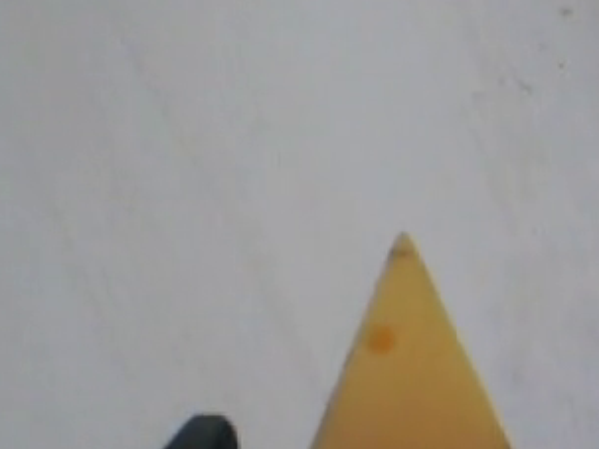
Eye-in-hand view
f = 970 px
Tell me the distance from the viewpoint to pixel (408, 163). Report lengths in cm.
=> 30.9 centimetres
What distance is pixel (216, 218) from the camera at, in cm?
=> 30.9 centimetres
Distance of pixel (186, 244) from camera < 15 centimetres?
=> No
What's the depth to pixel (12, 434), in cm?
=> 30.7 centimetres
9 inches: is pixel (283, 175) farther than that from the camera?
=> Yes
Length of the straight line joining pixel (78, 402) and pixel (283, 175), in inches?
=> 3.6 inches
